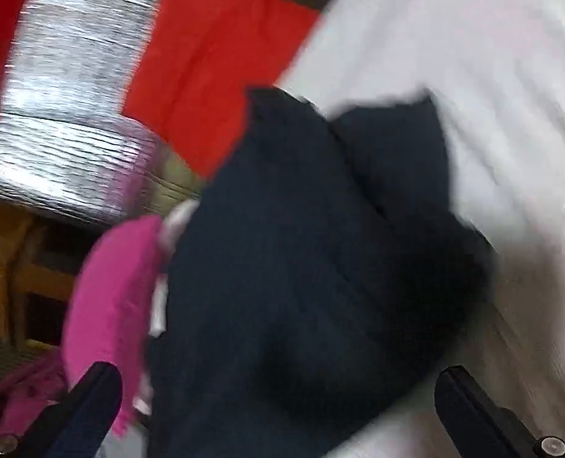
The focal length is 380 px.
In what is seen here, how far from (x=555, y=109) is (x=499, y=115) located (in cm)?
3.6

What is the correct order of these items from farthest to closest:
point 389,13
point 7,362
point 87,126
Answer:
point 7,362 → point 87,126 → point 389,13

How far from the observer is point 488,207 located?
16.8cm

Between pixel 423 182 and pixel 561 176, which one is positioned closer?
pixel 561 176

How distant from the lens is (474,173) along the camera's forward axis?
0.181m

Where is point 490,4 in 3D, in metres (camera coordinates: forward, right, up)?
(0.188, 0.137, 0.151)

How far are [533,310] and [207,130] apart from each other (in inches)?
25.24

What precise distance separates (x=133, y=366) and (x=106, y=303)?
131 millimetres

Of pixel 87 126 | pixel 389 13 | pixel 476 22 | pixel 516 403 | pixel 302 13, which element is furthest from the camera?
pixel 87 126

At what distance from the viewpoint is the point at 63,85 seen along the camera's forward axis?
76.4cm

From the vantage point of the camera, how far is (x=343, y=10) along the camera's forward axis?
16.25 inches

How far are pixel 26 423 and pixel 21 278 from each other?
15.75 inches

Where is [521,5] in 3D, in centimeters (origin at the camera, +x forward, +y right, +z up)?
(16.4, 14.5, 13.9)

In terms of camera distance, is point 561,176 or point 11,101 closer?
point 561,176

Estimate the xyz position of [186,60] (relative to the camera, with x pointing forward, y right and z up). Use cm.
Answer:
(67.2, -18.5, 33.5)

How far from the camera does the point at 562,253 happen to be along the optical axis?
12.5cm

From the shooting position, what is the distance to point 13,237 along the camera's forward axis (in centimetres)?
91.3

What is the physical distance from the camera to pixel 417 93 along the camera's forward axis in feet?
0.787

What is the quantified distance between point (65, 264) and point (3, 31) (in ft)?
2.207

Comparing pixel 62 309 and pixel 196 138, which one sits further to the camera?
pixel 62 309

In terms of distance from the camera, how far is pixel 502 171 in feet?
0.539

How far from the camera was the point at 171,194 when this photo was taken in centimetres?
102.9

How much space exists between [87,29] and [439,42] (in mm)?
794
